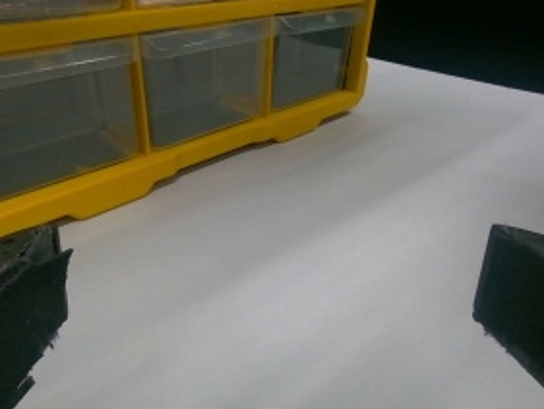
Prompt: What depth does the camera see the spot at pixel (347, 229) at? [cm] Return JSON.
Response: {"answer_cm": 28.0}

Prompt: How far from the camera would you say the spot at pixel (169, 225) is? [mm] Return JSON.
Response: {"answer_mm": 270}

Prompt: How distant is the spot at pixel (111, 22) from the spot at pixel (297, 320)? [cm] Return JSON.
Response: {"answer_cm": 19.5}

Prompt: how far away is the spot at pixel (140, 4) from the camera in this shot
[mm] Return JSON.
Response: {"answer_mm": 247}

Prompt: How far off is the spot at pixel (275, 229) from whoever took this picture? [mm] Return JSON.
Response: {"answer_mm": 274}

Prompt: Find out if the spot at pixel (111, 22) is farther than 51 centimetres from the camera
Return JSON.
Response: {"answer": false}

